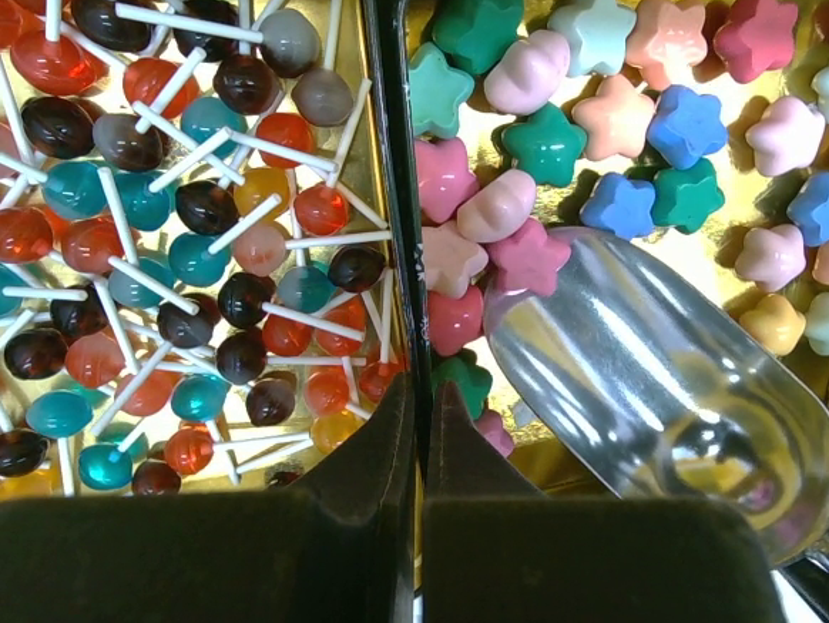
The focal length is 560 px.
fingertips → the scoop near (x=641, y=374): 6.2 cm.
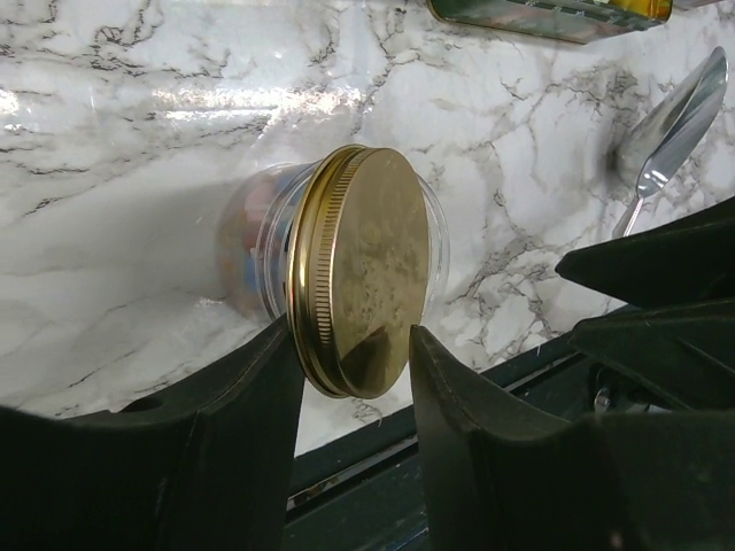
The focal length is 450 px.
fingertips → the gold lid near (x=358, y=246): 3.1 cm.
